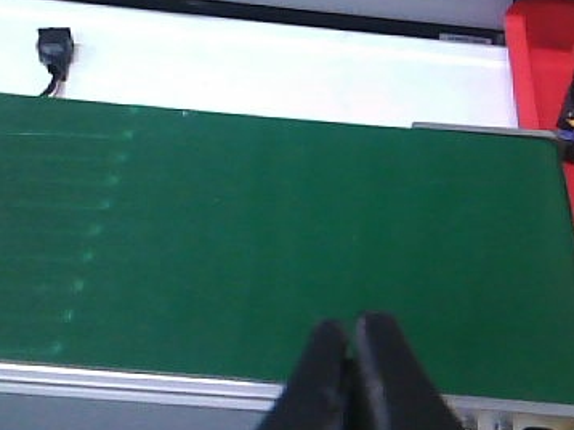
The depth offset of the spot at pixel (215, 32) relative to the spot at pixel (414, 320) is 8.9 in.
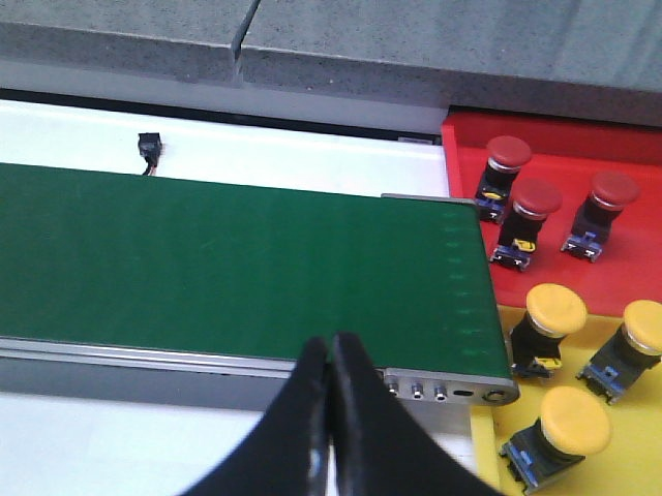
The depth offset of the spot at pixel (429, 174) relative to the spot at pixel (254, 435) is 18.0 in.
